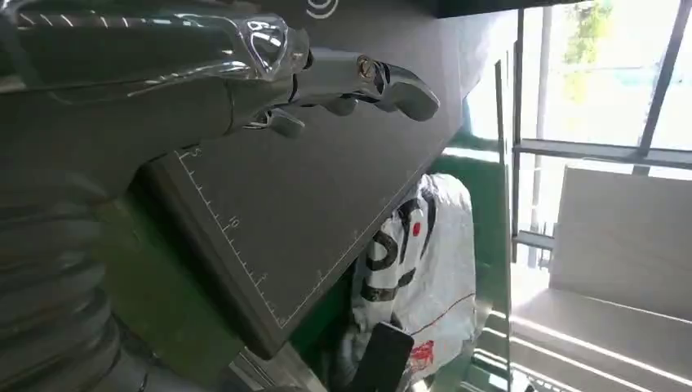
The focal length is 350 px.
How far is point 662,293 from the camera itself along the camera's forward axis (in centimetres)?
285.2

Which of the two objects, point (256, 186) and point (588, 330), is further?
point (588, 330)

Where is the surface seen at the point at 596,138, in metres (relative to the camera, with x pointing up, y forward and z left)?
(0.460, 2.675, -1.895)

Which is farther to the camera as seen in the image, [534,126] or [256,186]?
[534,126]

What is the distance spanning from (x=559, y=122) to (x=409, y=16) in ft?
10.016

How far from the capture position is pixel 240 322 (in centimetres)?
21.1

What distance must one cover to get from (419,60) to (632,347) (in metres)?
3.948

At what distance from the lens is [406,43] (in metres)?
0.299

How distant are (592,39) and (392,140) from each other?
274.2cm

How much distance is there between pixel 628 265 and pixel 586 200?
70.1cm

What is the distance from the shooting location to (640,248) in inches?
108.09

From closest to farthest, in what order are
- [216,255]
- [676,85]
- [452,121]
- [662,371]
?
1. [216,255]
2. [452,121]
3. [676,85]
4. [662,371]

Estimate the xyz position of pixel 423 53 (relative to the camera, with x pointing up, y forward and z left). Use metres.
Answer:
(0.136, 0.327, -0.068)

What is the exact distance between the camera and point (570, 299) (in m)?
3.433

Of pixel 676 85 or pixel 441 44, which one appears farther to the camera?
pixel 676 85

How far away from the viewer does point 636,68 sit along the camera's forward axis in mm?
2213

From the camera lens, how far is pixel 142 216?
16.7cm

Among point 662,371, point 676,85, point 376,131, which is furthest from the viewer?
point 662,371

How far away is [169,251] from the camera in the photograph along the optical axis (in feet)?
0.592

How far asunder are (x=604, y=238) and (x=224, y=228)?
349.5 centimetres

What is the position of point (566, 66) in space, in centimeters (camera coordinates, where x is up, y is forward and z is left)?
(95.9, 252.6, -156.9)

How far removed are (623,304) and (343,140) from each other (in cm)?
394.6

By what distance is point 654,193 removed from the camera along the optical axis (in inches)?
96.38
